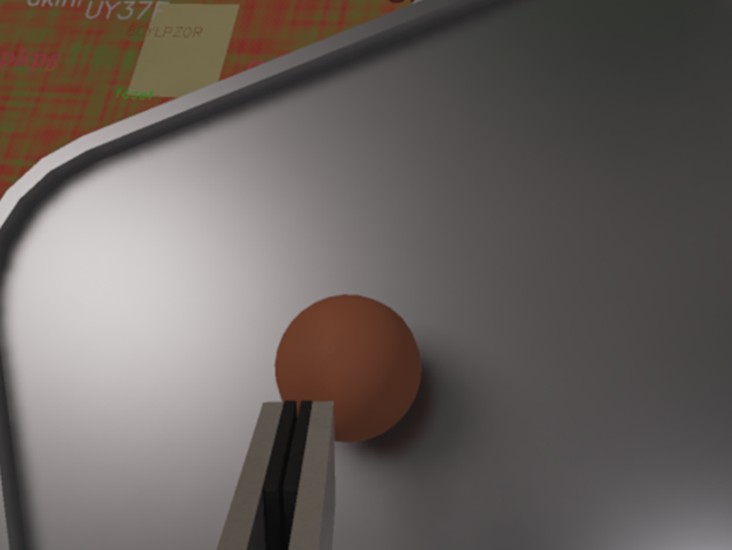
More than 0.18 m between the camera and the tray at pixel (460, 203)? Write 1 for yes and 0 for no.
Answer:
1
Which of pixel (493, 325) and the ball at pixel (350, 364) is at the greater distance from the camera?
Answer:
Pixel (493, 325).
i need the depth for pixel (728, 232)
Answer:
Roughly 0.228 m.
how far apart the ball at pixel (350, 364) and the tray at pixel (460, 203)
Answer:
Roughly 0.083 m.
